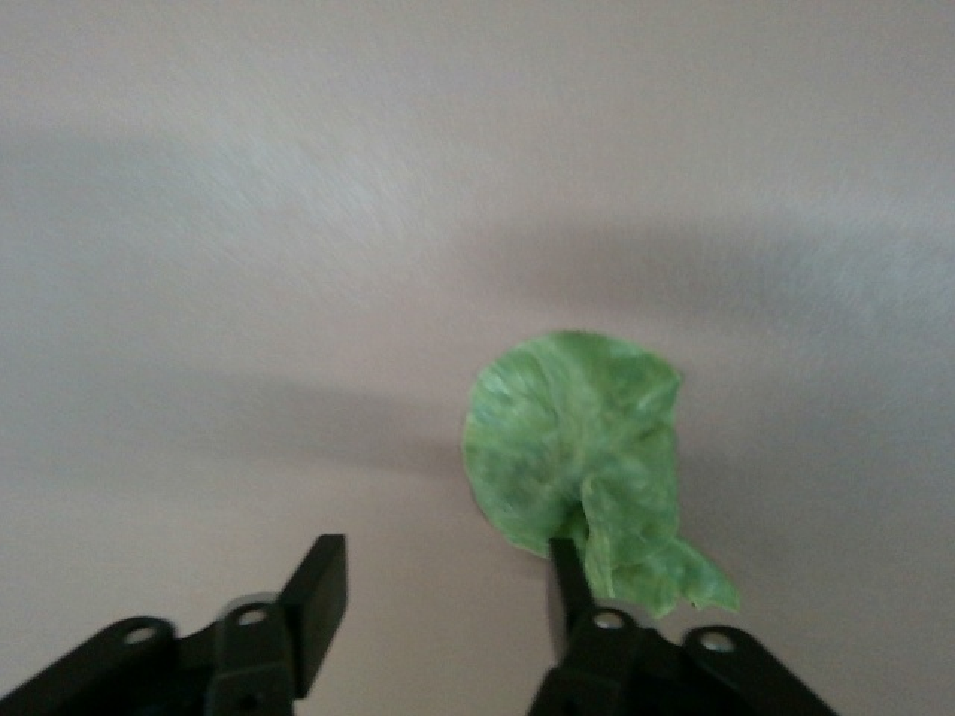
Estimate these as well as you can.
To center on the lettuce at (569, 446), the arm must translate right.
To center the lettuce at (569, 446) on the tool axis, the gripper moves 4.3 cm to the right and 2.7 cm up.
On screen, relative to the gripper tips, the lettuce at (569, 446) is higher.
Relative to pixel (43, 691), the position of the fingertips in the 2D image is higher.
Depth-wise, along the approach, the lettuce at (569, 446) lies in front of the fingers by 5.4 cm.
